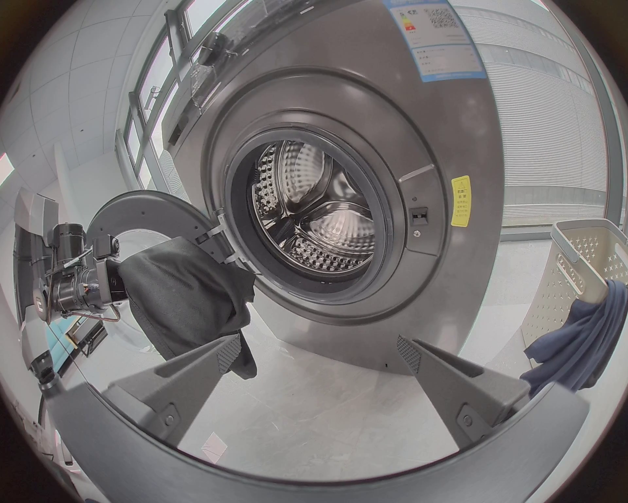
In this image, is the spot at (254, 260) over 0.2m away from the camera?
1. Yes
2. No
1

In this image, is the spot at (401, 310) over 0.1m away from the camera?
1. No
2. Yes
2

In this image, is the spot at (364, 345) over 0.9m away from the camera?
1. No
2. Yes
1

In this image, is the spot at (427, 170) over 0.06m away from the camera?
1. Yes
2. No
1

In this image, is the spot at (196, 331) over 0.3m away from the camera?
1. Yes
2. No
2

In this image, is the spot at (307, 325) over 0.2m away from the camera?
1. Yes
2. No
1

